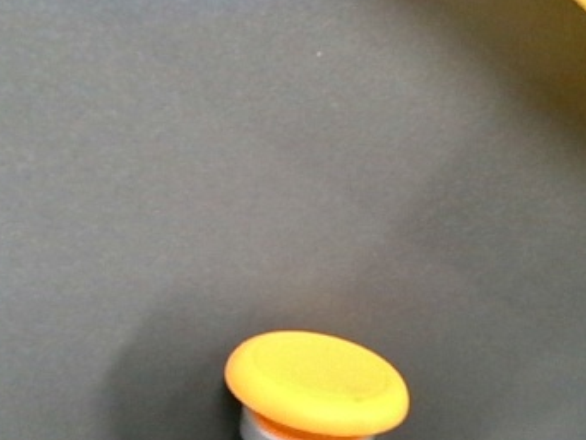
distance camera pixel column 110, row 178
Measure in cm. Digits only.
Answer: 14.5
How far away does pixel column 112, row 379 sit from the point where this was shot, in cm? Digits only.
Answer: 15.2
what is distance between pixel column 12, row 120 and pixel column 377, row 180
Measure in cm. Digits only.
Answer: 8.0
